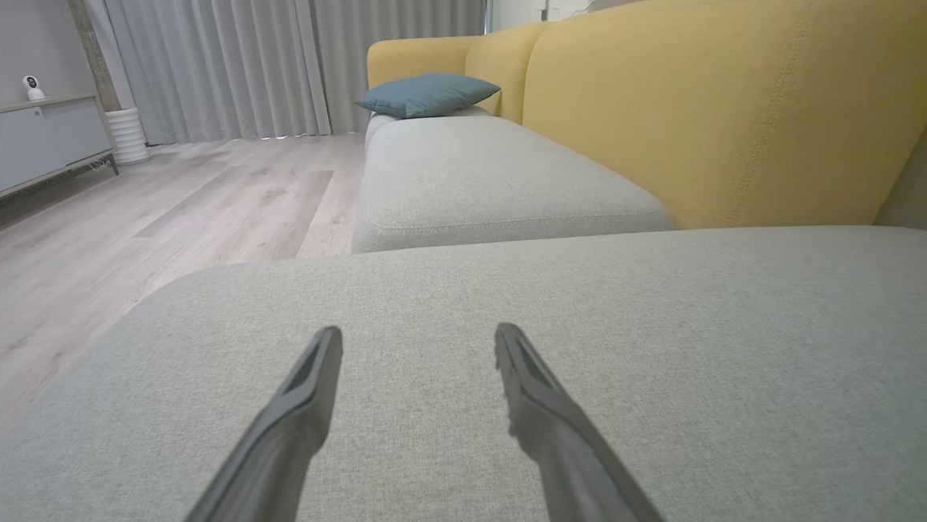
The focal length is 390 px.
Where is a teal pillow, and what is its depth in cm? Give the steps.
Pixel: (432, 95)
Opposite edges: (363, 100), (499, 89)
Size in pixels = sqrt((499 - 363)^2 + (100 - 89)^2) = 136 px
True size: about 59.9 cm
Distance = focal length * true size / size in pixels = 390 * 59.9 / 136 = 171.8 cm
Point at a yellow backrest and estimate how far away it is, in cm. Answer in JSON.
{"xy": [744, 100], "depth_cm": 55.7}
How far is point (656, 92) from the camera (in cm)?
74.5
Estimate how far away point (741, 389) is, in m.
0.24
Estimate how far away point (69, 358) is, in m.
0.91
